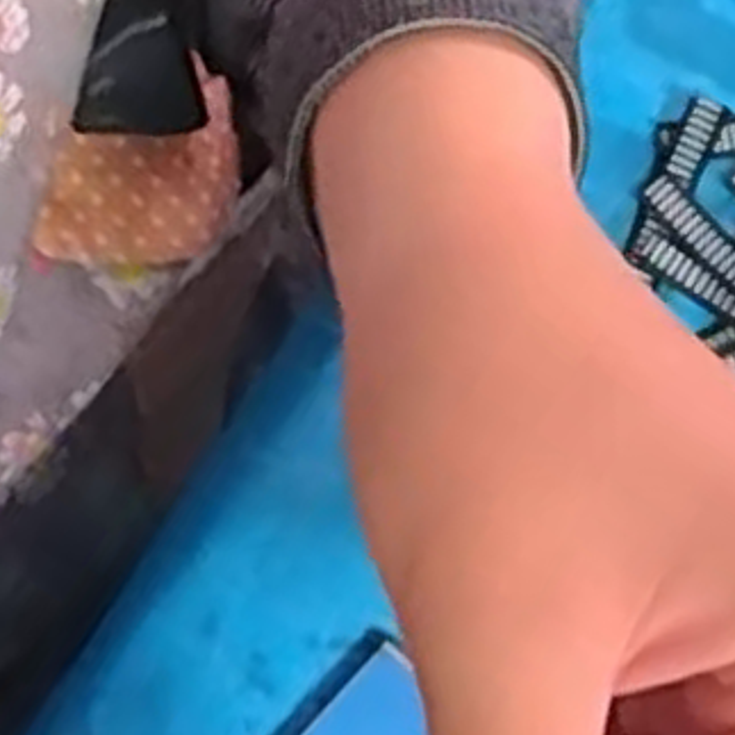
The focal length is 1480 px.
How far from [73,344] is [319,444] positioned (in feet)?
0.24

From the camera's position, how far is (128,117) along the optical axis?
0.32 metres

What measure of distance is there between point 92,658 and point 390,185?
153 mm

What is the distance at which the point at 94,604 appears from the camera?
494 millimetres

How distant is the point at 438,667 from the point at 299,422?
136 mm

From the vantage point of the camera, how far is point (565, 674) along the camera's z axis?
19.9 centimetres

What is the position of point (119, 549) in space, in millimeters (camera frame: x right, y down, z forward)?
(-79, 57, 483)

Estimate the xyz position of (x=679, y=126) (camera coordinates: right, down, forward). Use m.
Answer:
(0.073, -0.057, 0.343)

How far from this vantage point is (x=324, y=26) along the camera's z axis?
9.93 inches

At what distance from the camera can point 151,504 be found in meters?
0.48

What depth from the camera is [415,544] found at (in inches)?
8.16

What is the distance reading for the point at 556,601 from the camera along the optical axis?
200 millimetres

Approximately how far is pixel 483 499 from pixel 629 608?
0.02 meters

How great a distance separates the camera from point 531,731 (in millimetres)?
198

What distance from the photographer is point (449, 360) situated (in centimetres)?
21.2

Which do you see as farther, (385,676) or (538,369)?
(385,676)

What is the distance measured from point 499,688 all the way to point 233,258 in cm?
25.2

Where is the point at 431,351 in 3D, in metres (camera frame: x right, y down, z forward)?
(0.009, -0.002, 0.213)

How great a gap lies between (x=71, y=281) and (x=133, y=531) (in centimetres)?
13.8
